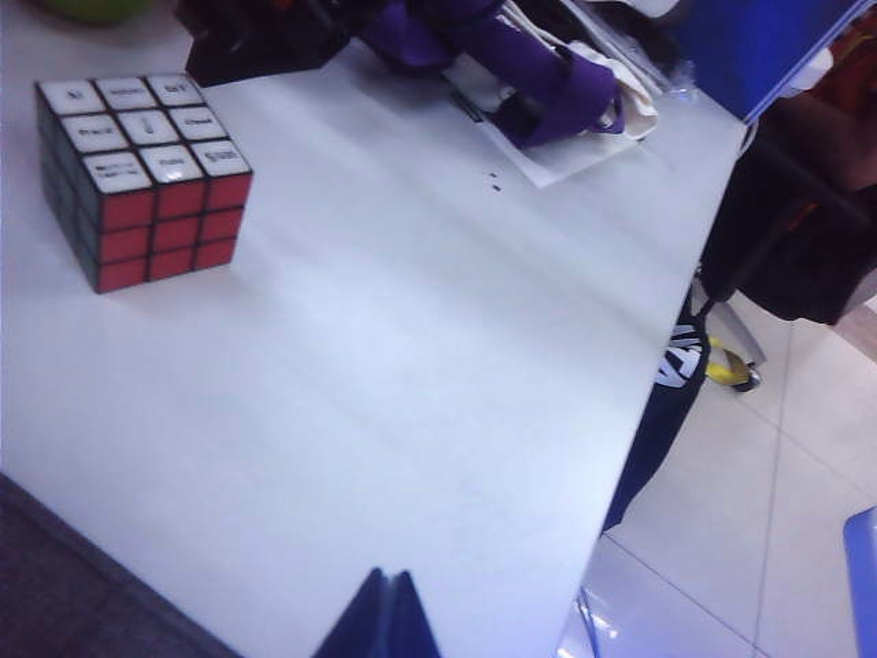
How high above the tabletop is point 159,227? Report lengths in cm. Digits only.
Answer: 3.2
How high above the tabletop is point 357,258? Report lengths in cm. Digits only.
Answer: 0.0
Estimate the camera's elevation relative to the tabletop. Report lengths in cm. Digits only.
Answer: 22.9
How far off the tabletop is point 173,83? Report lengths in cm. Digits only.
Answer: 5.7
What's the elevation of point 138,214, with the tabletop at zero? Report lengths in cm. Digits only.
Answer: 4.2
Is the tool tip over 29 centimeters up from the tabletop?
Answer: no
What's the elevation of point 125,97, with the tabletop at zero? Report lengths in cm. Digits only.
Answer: 5.7
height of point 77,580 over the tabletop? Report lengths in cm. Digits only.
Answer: 1.8
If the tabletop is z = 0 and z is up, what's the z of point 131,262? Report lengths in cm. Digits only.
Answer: 1.6
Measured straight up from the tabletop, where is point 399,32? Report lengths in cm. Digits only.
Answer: 4.7
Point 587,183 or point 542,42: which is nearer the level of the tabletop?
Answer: point 587,183
